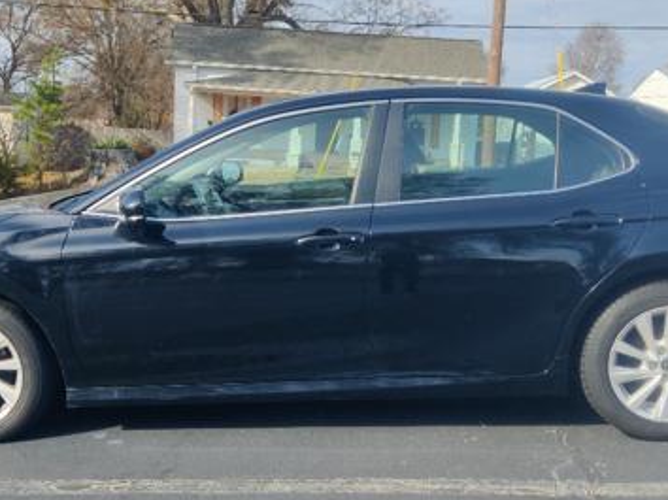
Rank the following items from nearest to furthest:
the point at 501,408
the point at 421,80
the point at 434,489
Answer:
the point at 434,489 < the point at 501,408 < the point at 421,80

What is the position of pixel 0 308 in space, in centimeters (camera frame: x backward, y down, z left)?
(-447, 28, 156)

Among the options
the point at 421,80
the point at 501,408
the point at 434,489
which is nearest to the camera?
the point at 434,489

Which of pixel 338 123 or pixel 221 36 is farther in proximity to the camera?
pixel 221 36

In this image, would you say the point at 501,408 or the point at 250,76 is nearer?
the point at 501,408

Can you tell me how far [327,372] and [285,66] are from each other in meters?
25.6

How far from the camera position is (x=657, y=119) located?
4.71m

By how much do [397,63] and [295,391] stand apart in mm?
26219

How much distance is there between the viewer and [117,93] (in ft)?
143

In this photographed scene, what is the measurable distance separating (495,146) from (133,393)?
6.82 ft

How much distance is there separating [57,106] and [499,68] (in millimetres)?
14613

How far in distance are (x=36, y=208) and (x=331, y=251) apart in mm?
1563

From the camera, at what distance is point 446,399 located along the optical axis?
180 inches

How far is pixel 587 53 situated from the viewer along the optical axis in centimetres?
6589

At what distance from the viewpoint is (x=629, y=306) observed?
4.41 metres

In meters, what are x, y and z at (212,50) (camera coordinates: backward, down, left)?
(-29.60, -6.13, 3.74)

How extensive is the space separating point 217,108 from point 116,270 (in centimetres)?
2547

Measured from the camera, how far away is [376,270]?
4338 mm

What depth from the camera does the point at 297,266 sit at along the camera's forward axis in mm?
4339

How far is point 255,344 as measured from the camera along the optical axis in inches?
173

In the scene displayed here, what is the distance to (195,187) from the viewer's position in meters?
4.51

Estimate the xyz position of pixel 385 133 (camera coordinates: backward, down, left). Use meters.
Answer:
(-4.52, -0.55, -0.25)

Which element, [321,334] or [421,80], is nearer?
[321,334]
